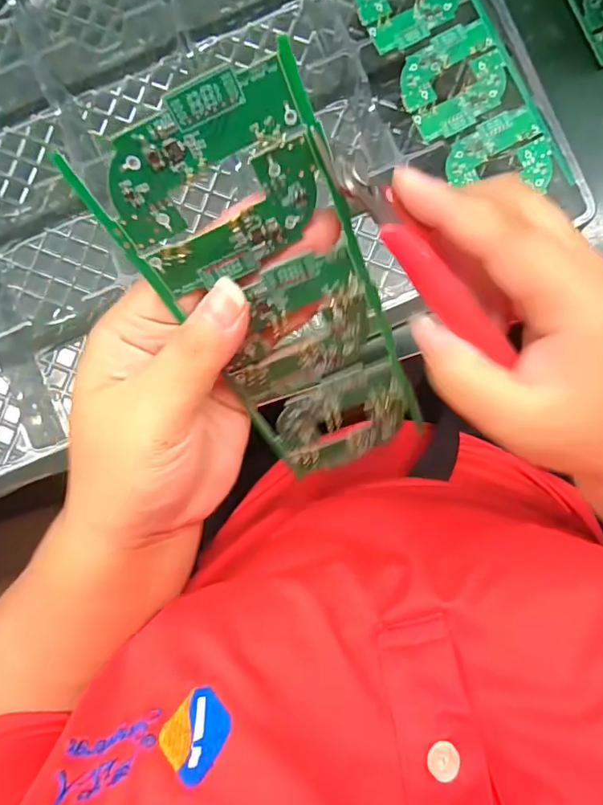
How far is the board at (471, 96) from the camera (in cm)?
28.3
